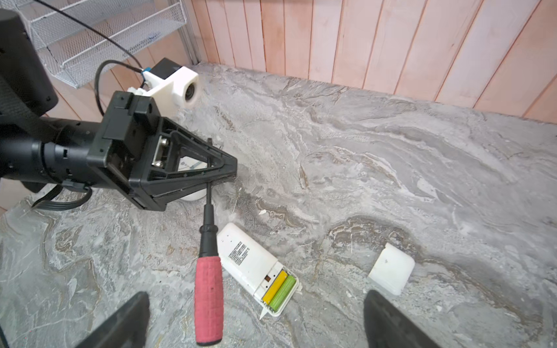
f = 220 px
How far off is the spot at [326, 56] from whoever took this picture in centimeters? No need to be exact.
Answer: 56 cm or so.
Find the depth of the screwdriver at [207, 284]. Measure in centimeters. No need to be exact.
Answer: The camera is 15 cm from the screwdriver at [207, 284].
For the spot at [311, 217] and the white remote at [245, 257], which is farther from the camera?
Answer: The spot at [311, 217] is further.
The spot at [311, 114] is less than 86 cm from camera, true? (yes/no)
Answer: yes
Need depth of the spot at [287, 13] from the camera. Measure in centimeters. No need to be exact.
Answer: I'd say 54 cm.
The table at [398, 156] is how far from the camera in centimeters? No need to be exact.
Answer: Roughly 41 cm from the viewpoint.
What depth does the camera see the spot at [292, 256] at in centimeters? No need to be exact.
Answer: Maybe 31 cm.
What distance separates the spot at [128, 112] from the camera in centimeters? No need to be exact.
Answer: It's about 16 cm away.
